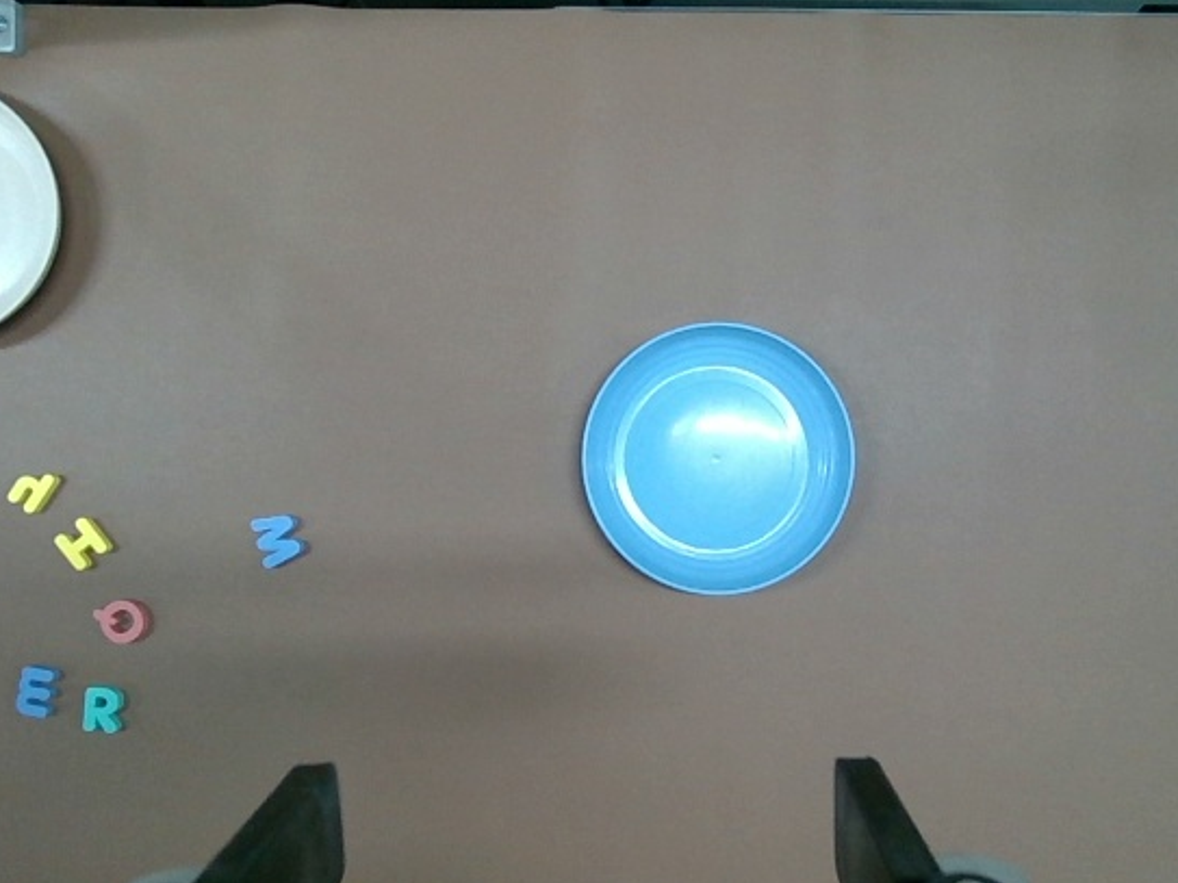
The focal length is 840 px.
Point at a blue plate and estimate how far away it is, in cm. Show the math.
Position in the image: (719, 456)
Opposite edges: (582, 458), (853, 458)
Size in the image = 853 - 582 = 271 px
True size ≈ 19.7 cm
Distance = focal length * true size / size in the image = 840 * 19.7 / 271 = 61.1 cm
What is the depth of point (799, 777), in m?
0.632
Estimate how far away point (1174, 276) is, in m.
0.629
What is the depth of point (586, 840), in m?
0.634
